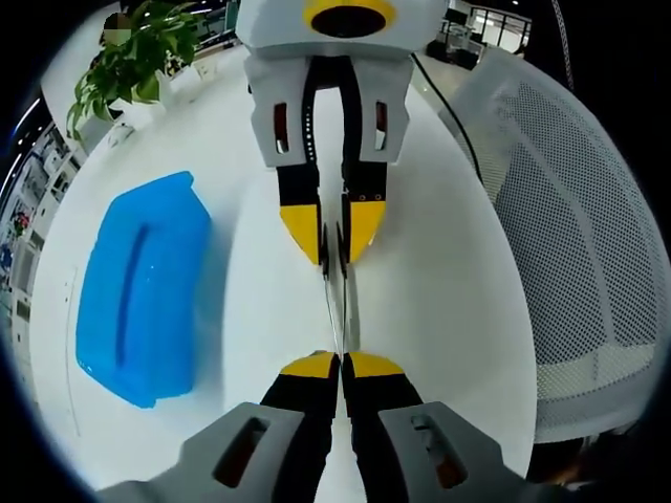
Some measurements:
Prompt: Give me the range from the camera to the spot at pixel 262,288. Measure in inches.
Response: 5.8 inches

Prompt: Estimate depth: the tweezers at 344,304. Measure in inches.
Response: 5.6 inches

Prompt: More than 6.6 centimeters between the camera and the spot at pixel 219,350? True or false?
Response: true

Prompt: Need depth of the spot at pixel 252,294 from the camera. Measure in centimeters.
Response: 14.5 centimeters

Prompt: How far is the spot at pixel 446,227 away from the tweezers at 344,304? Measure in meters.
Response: 0.106 meters

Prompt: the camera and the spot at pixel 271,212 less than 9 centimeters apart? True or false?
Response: false

